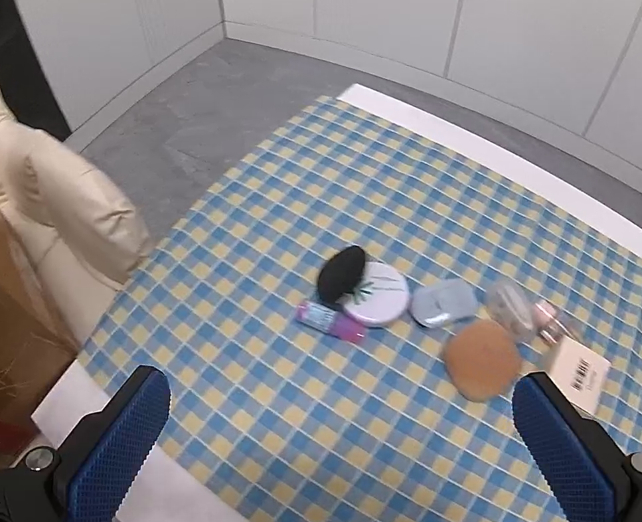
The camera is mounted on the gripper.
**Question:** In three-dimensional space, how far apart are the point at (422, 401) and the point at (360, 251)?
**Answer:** 13.4 cm

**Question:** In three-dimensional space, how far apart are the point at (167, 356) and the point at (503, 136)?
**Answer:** 123.4 cm

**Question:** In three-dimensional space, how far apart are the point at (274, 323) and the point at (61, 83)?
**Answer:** 120.7 cm

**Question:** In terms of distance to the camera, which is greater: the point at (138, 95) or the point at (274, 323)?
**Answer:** the point at (138, 95)

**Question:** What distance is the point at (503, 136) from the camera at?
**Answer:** 120.0 cm

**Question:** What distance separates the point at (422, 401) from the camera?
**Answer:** 30.2 cm

